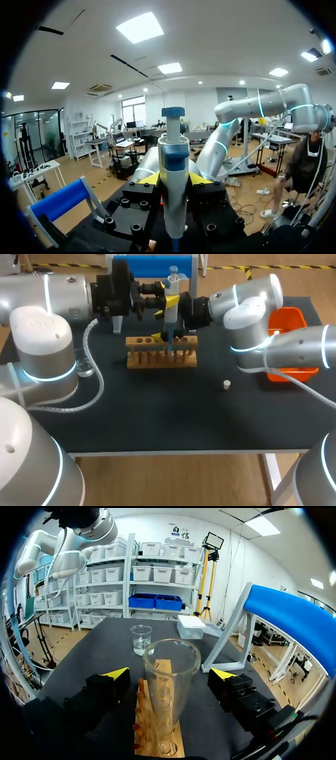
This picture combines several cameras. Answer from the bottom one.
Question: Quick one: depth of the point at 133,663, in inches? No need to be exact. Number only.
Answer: 12

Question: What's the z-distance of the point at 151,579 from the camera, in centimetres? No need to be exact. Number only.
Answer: 159

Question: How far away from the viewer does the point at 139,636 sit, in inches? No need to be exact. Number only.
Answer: 12

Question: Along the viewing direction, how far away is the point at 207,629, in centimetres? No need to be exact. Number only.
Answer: 53

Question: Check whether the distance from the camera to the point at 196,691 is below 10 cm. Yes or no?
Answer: no

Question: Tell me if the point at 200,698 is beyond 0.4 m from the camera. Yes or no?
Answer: no

